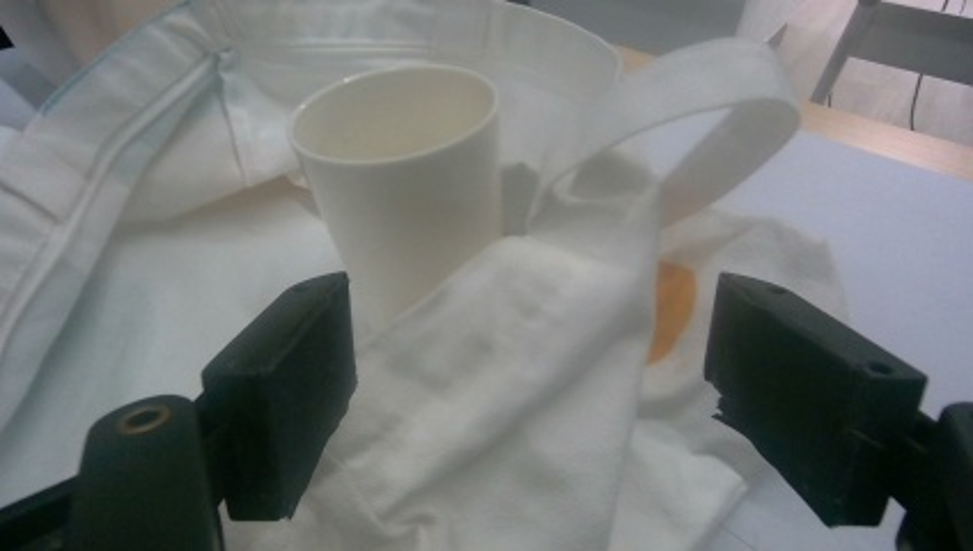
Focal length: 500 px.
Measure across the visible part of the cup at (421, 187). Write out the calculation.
Actual size ≈ 6.0 cm
Edges: (325, 219), (497, 163)
Size in the image = √((497 - 325)² + (219 - 163)²) = 181 px
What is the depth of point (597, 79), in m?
0.218
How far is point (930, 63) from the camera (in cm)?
129.0
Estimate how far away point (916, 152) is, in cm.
37.6
